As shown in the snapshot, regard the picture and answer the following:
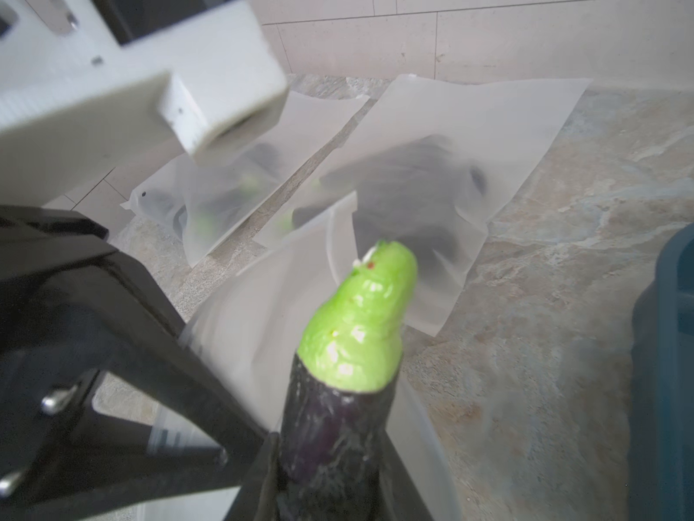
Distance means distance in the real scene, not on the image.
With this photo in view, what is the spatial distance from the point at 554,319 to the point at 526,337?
0.090 feet

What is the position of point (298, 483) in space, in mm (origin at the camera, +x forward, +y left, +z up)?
(70, 12, -52)

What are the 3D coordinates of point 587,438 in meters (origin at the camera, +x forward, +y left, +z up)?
(0.210, -0.165, -0.115)

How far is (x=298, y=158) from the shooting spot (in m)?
0.433

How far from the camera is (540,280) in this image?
274 millimetres

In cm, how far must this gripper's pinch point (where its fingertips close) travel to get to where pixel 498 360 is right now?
20.4

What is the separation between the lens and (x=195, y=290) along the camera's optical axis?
1.203ft

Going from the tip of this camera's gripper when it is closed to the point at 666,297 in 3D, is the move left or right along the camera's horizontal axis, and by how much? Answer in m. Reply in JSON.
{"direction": "right", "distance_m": 0.186}

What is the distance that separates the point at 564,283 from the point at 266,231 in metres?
0.326

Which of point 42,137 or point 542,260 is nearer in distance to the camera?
point 42,137

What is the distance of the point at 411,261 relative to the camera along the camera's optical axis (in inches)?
2.99

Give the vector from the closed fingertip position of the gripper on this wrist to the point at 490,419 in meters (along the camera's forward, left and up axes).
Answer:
(0.135, -0.116, -0.058)

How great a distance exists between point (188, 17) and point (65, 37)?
0.027 meters

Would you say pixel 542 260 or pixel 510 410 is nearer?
pixel 510 410

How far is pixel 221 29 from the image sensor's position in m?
0.072

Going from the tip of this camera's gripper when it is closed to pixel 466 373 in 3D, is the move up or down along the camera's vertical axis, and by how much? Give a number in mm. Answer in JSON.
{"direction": "down", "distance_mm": 33}

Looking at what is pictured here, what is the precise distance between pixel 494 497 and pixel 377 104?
1.518ft

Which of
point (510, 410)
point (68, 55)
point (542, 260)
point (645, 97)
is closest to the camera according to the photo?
point (68, 55)

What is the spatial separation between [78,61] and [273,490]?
102mm

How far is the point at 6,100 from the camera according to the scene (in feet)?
0.190

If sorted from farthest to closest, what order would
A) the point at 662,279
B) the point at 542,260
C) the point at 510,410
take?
the point at 542,260 → the point at 510,410 → the point at 662,279

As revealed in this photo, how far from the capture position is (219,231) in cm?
36.3

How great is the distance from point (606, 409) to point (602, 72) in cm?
36.0

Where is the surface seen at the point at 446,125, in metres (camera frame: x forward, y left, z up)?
(0.406, -0.128, 0.165)

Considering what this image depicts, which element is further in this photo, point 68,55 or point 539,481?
point 539,481

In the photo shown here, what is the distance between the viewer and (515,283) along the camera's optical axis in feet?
0.911

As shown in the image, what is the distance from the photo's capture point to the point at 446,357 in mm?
257
